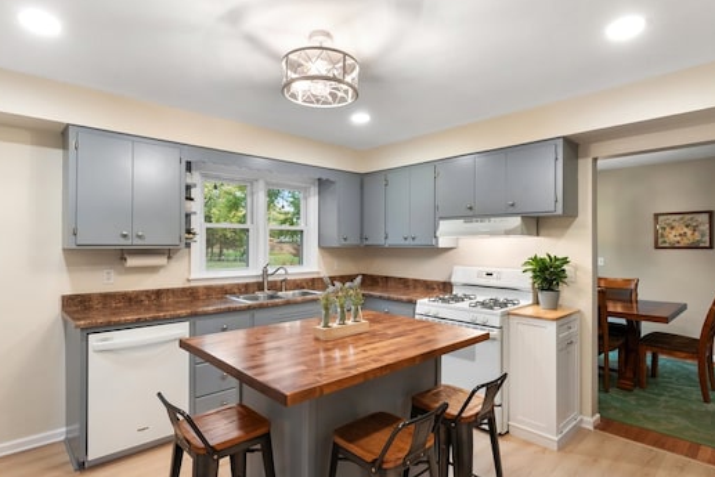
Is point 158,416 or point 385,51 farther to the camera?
point 158,416

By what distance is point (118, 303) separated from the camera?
3.28 m

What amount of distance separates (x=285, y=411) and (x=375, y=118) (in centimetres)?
258

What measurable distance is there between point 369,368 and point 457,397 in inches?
28.1

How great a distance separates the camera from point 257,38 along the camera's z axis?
2180 millimetres

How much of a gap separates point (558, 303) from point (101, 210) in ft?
11.7

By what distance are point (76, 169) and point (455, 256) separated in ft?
11.1

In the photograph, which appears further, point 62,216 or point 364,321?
point 62,216

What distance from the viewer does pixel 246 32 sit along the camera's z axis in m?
2.13

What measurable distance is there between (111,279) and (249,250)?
4.31 ft

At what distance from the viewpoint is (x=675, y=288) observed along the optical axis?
5323mm

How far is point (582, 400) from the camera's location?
10.8 feet

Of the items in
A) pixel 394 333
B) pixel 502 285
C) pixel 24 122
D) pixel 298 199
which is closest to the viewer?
pixel 394 333

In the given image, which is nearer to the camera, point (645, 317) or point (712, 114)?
point (712, 114)

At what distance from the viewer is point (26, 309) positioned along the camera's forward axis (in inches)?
116

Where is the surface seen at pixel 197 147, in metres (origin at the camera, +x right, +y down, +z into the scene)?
(-1.37, -0.78, 3.46)

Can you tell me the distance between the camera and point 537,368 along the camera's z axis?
3.03 m

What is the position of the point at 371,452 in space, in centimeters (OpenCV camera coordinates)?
(5, 83, 155)

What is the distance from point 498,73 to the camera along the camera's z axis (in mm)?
2642

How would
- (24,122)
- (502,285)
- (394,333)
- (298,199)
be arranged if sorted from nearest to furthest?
(394,333)
(24,122)
(502,285)
(298,199)

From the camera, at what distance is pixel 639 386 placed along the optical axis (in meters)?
4.12

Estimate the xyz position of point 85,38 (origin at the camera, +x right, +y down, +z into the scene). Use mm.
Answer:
(-1470, -1082, 2192)

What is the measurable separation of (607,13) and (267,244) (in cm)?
341
